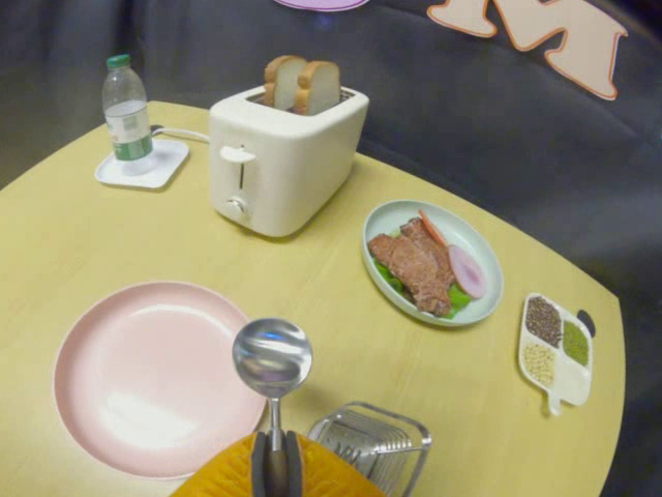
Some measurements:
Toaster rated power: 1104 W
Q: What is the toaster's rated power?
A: The toaster's rated power is 1104 W.
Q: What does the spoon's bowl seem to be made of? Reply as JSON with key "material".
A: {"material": "metal"}
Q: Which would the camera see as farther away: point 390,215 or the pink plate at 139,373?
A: point 390,215
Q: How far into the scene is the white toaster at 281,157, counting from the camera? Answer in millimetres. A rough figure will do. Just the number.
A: 328
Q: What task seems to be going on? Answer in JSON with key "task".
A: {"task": "preparing or serving a meal"}
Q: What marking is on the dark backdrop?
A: Large letter shapes, including an M
